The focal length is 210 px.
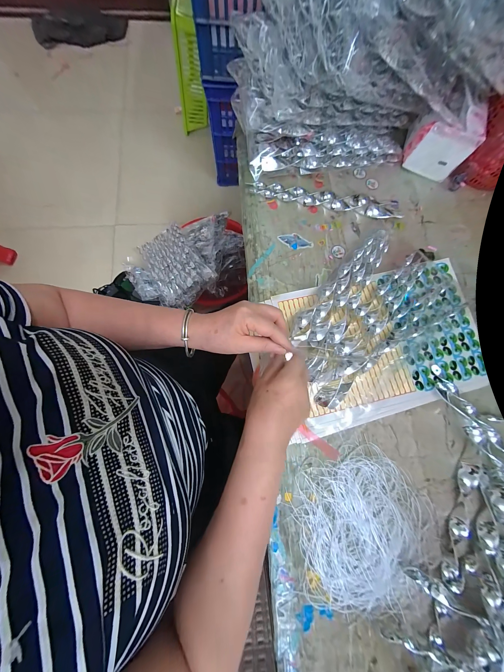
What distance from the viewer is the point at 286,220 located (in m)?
0.411

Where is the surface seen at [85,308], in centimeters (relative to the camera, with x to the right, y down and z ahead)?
(-20.1, -3.4, 25.7)

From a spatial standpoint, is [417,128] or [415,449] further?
[417,128]

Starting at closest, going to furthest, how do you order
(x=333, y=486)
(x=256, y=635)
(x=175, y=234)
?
(x=333, y=486) < (x=256, y=635) < (x=175, y=234)

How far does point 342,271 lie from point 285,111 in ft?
0.941

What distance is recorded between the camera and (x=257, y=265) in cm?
38.4

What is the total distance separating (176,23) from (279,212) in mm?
1497

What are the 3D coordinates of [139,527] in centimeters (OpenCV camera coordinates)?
(-8.6, 14.6, 16.2)

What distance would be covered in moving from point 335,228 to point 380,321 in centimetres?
20.0

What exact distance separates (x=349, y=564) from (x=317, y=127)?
2.258 ft

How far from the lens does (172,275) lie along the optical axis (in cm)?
75.5

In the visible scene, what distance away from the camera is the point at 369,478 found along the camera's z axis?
0.316m

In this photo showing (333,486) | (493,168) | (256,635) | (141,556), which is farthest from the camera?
(256,635)

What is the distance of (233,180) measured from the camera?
49.01 inches

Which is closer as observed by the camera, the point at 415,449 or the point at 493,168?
the point at 415,449

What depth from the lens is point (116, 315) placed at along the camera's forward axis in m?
0.263

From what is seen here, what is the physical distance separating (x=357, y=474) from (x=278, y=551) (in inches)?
6.06

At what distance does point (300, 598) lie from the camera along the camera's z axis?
0.932 ft

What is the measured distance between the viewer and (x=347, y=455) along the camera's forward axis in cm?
32.4

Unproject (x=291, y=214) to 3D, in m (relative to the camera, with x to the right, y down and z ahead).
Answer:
(0.076, -0.236, 0.414)

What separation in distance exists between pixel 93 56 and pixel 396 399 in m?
2.746

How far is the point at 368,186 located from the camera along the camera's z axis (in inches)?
17.36

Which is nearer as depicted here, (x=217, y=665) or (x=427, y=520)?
(x=217, y=665)
